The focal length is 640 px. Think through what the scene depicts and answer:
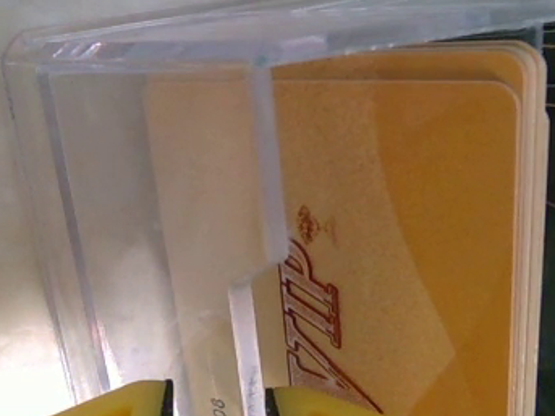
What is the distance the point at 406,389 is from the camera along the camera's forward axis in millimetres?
95

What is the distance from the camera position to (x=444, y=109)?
0.254 feet

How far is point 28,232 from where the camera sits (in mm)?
100

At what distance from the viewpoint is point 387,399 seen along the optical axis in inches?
3.82

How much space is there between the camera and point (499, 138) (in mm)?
75

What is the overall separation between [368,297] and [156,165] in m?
0.041

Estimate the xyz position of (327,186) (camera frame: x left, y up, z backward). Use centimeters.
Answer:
(-0.7, 0.3, -8.9)

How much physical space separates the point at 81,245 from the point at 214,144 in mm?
30

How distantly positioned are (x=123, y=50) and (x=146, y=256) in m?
0.036

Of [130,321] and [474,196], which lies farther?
[130,321]

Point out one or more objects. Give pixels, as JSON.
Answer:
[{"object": "small clear open-top box", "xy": [70, 275]}]

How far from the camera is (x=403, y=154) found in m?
0.082

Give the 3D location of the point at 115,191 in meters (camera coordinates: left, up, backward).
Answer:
(0.027, 0.003, -0.106)

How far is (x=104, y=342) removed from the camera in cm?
11.3

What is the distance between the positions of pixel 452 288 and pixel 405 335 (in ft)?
0.036

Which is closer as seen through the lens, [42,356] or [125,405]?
[125,405]

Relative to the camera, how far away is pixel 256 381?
110mm
